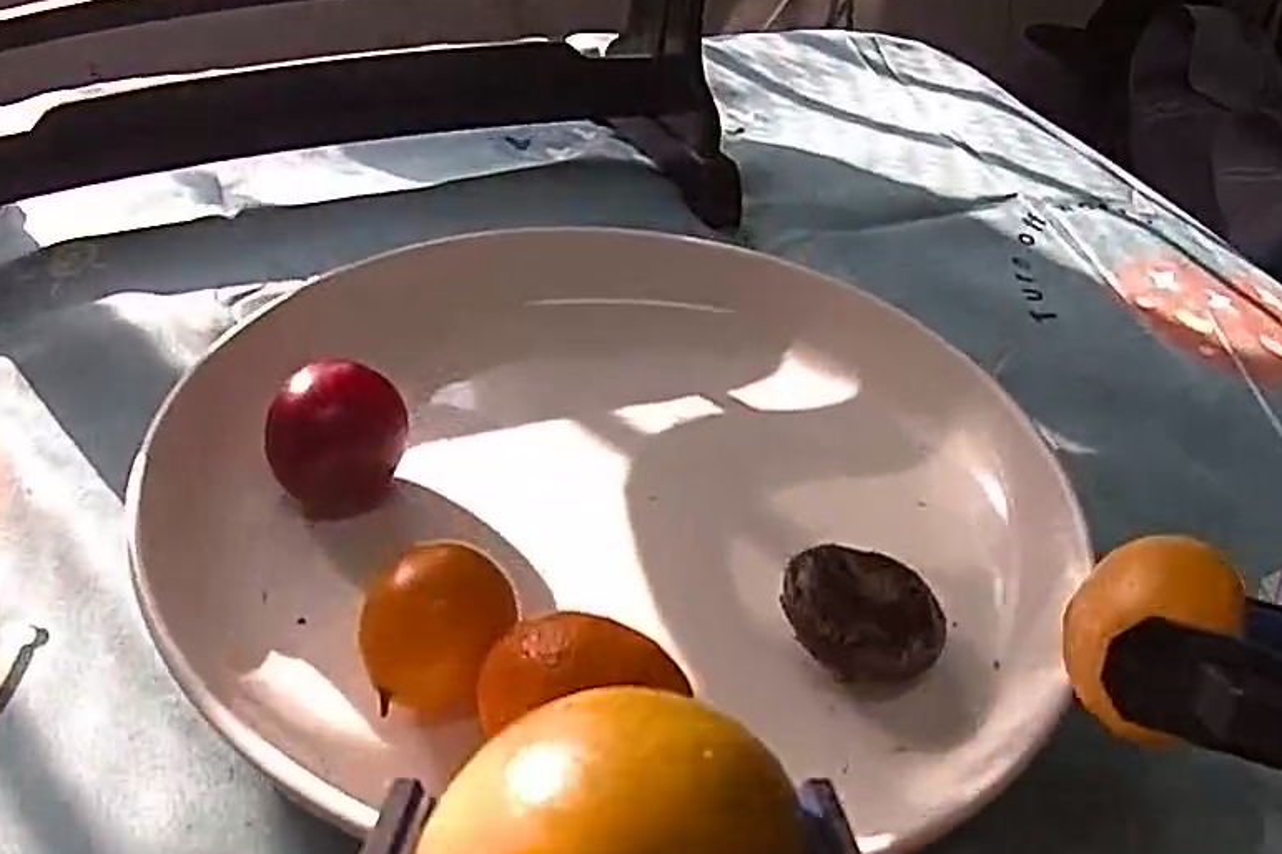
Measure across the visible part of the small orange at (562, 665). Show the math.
True span ≈ 3.7 cm
Endpoints: (478, 683), (659, 645)
Span in the image = √((659 − 478)² + (683 − 645)²) = 185 px
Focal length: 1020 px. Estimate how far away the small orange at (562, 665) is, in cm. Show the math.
Depth = focal length × true span / span in the image = 1020 × 3.7 / 185 = 20.4 cm
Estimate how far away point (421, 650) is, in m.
0.216
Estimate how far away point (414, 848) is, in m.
0.103
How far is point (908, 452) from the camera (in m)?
0.320
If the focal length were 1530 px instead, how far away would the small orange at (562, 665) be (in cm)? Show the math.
Depth = focal length × true span / span in the image = 1530 × 3.7 / 185 = 30.6 cm
